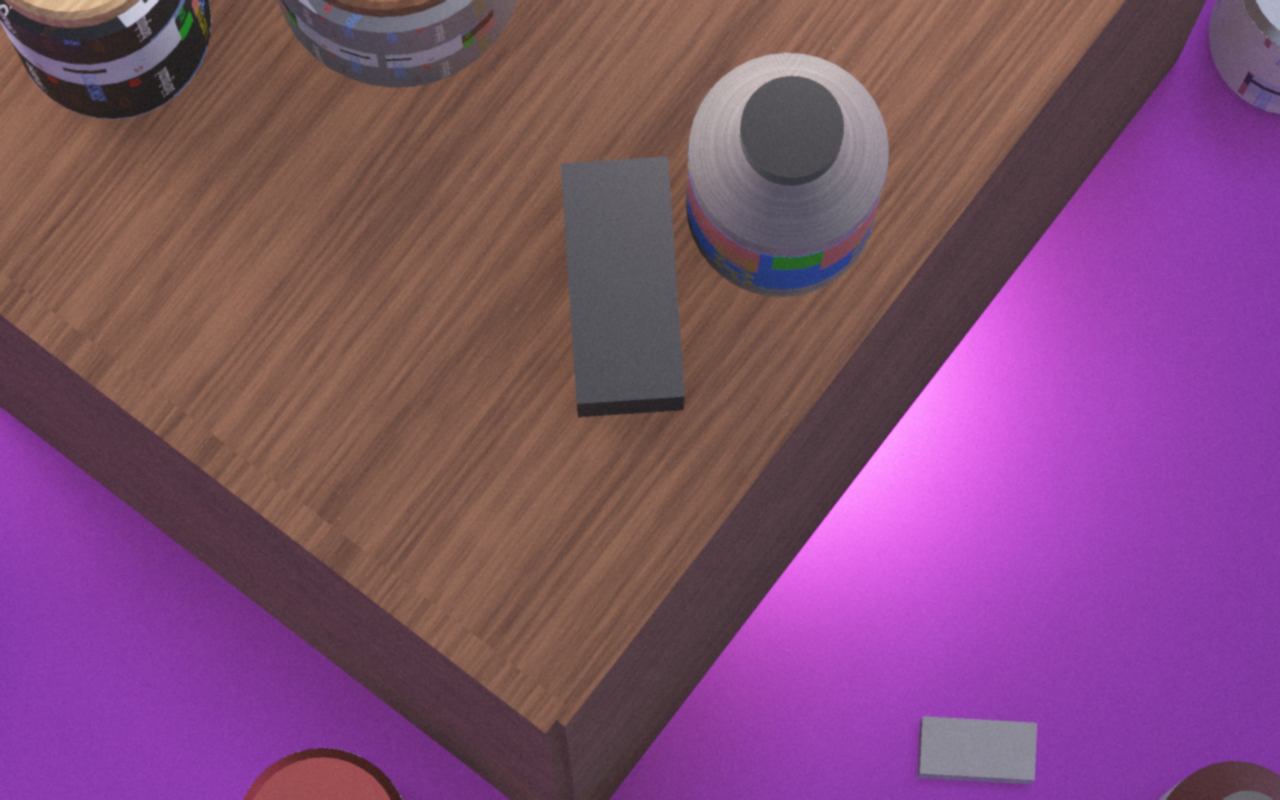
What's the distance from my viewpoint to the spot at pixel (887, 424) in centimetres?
around 222 centimetres
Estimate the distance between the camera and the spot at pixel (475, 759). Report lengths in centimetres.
around 217 centimetres
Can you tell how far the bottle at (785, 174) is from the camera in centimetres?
around 164 centimetres
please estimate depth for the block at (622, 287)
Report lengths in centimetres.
around 173 centimetres
